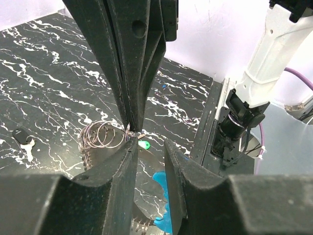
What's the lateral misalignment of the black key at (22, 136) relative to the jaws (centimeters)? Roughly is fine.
The arm's lateral step to align the jaws with the black key at (22, 136) is 27 centimeters left.
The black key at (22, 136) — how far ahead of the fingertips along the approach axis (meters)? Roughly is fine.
In the pointing direction, the distance still to close between the jaws and the black key at (22, 136) is 0.14 meters.
